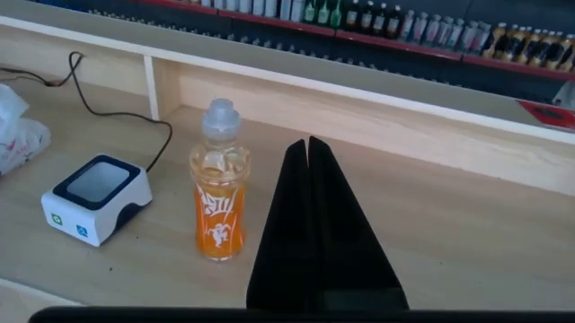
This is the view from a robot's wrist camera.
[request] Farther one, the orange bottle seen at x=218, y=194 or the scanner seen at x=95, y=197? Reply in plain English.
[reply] From the camera's viewpoint, the farther of the orange bottle seen at x=218, y=194 and the scanner seen at x=95, y=197 is the scanner.
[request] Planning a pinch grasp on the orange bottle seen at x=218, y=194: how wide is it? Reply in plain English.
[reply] The orange bottle seen at x=218, y=194 is approximately 57 mm in width.
